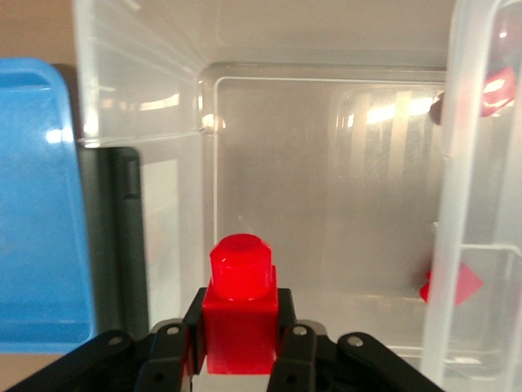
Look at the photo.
distance camera the red block
Tell me briefly. Answer: It's about 12.5 cm away.
Could you tell me the width of the red block? Tell me briefly. Answer: 3.0 cm, roughly.
So how long's the red block? Tell me briefly. Answer: It comes to about 5.8 cm.
